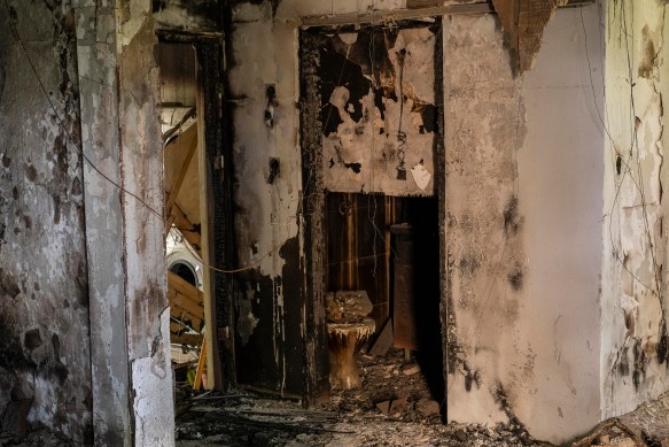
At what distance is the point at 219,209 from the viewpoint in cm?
615

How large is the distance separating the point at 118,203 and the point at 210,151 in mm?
1528

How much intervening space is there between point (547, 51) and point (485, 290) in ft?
4.74

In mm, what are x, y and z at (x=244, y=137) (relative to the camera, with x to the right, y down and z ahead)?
(-615, -596, 6050)

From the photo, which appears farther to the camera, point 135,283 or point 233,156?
point 233,156

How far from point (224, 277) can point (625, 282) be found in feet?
9.21

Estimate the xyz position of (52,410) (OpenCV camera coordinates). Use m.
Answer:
(-1.65, 1.10, 5.23)

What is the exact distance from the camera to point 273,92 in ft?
19.2

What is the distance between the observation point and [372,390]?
6.20 meters

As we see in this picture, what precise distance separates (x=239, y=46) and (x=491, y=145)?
198 centimetres

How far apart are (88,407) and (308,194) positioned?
1.90 metres

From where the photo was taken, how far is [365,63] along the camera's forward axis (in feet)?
18.1

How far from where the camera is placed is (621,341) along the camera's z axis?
194 inches

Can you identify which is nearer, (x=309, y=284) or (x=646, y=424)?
(x=646, y=424)

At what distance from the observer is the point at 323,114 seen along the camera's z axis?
19.0ft

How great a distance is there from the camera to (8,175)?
518 centimetres

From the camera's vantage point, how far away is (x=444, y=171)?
521cm

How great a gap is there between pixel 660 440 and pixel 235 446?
249 cm

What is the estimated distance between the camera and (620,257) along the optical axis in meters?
4.82

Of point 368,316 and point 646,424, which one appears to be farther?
point 368,316

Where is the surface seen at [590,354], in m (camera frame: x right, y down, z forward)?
(1.44, 0.74, 4.78)
